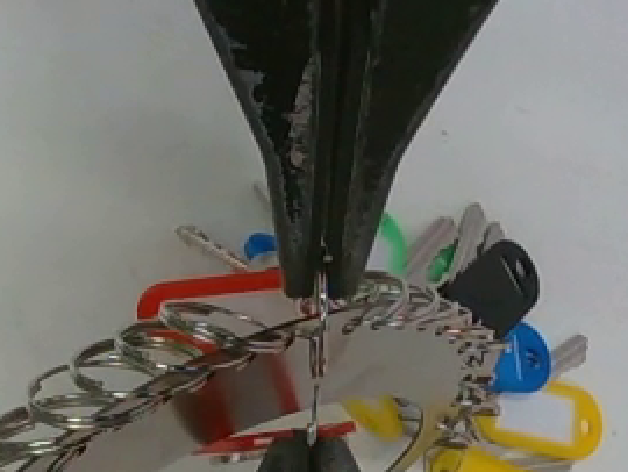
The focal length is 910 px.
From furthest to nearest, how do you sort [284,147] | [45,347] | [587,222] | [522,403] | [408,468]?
[587,222]
[522,403]
[408,468]
[45,347]
[284,147]

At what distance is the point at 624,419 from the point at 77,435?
0.200 metres

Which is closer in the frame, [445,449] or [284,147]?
[284,147]

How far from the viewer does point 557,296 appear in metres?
0.280

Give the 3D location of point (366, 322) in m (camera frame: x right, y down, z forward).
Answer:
(0.010, 0.016, 0.167)

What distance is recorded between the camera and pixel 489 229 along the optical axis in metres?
0.273

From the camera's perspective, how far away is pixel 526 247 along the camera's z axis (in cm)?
27.9

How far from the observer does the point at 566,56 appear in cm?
30.4

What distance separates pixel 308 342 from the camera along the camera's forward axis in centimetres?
15.9

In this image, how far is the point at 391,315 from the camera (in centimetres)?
17.1

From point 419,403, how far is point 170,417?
0.260 ft

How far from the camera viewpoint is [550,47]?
0.301m

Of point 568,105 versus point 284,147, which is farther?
point 568,105

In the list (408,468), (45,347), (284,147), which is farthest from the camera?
(408,468)

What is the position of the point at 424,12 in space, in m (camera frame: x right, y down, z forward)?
(0.012, -0.025, 0.105)

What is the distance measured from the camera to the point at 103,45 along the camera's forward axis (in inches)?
9.25

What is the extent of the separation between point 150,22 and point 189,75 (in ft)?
0.054

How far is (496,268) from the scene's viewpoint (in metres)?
0.263

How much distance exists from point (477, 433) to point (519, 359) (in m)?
0.025

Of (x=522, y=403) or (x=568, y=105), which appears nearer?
(x=522, y=403)

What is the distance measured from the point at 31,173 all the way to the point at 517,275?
13.8 cm

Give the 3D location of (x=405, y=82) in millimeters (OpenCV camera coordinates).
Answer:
(11, -19, 115)

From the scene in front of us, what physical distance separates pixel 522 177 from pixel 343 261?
0.501 feet
